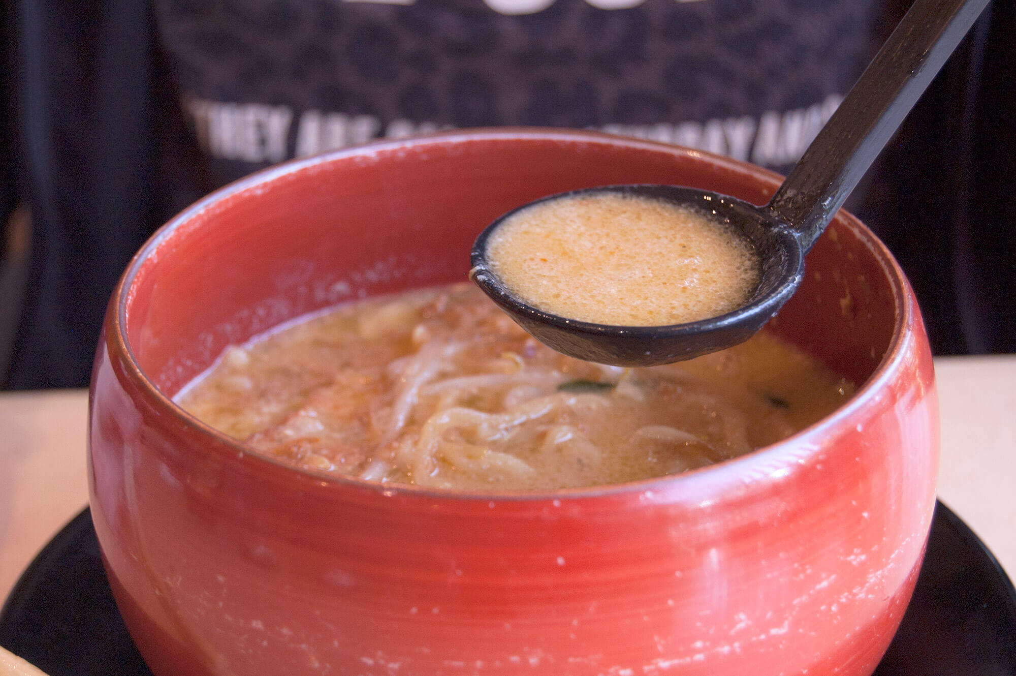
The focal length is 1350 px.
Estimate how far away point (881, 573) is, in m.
0.233
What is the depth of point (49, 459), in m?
0.364
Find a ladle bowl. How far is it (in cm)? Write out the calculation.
Location: (670, 336)
Endpoints: (503, 309), (801, 266)
Size in the image = sqrt((801 - 503)^2 + (309 - 266)^2) = 301 px
True size: about 6.3 cm
Distance from the camera = focal length * true size / size in the image = 1350 * 6.3 / 301 = 28.3 cm
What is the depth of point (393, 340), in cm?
37.7
